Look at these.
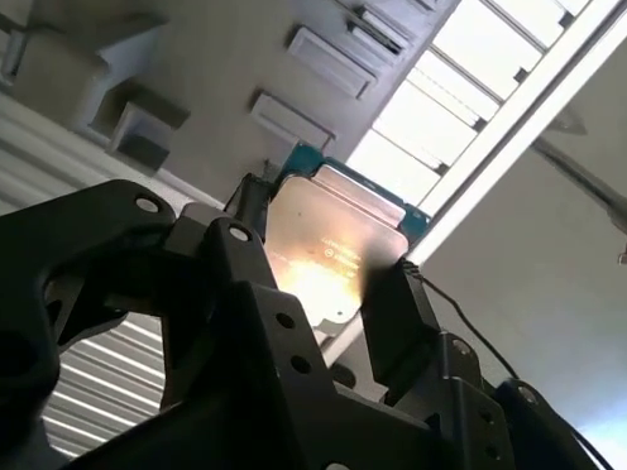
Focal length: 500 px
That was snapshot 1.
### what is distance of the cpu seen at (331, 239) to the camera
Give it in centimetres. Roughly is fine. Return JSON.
{"estimate_cm": 14}

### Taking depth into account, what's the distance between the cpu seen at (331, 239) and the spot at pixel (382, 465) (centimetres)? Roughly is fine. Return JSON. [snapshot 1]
{"estimate_cm": 8}

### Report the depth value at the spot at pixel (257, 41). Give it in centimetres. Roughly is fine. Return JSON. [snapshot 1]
{"estimate_cm": 32}

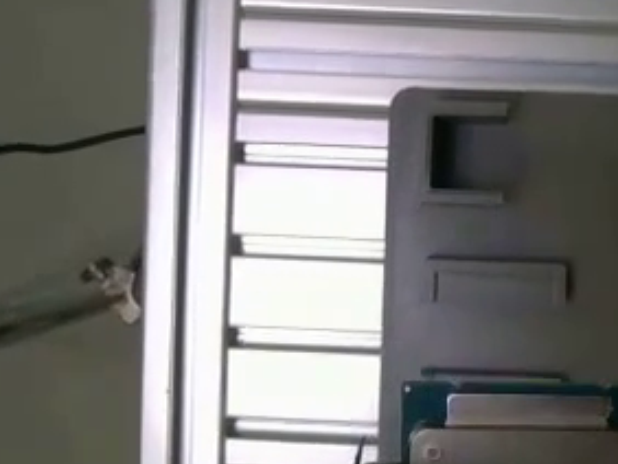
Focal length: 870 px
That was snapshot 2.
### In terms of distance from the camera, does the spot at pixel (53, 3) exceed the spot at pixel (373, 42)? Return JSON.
{"estimate": true}

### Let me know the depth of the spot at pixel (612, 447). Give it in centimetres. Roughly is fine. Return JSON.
{"estimate_cm": 15}

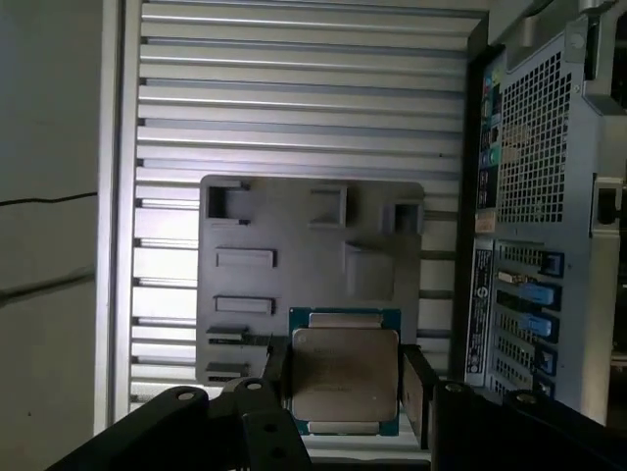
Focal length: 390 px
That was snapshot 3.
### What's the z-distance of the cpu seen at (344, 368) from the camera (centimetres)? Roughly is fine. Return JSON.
{"estimate_cm": 16}

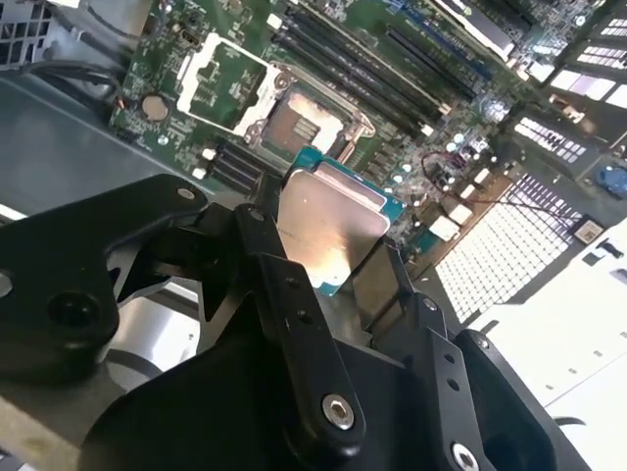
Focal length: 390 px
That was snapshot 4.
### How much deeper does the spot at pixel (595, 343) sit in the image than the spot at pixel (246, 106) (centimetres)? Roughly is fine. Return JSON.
{"estimate_cm": 18}

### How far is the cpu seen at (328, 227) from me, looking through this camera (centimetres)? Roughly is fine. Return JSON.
{"estimate_cm": 14}

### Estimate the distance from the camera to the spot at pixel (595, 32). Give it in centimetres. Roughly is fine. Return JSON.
{"estimate_cm": 29}

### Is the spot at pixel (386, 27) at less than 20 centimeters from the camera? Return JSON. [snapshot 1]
{"estimate": false}

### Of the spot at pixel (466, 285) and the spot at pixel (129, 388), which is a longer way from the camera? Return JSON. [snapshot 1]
{"estimate": "spot at pixel (466, 285)"}

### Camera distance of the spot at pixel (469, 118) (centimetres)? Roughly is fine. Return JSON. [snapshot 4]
{"estimate_cm": 33}

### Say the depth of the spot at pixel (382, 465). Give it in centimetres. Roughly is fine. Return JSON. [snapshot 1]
{"estimate_cm": 7}

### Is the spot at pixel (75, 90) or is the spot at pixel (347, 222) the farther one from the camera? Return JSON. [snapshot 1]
{"estimate": "spot at pixel (75, 90)"}

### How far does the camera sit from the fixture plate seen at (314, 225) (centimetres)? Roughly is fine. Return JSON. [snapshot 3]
{"estimate_cm": 37}

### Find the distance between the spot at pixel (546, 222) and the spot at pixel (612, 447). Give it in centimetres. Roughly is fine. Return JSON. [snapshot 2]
{"estimate_cm": 21}

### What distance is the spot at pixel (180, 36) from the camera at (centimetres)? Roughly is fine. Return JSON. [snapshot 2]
{"estimate_cm": 38}

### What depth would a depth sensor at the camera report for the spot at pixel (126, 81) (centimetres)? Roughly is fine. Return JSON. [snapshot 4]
{"estimate_cm": 31}

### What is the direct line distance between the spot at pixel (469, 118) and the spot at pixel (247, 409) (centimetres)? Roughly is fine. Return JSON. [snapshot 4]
{"estimate_cm": 32}

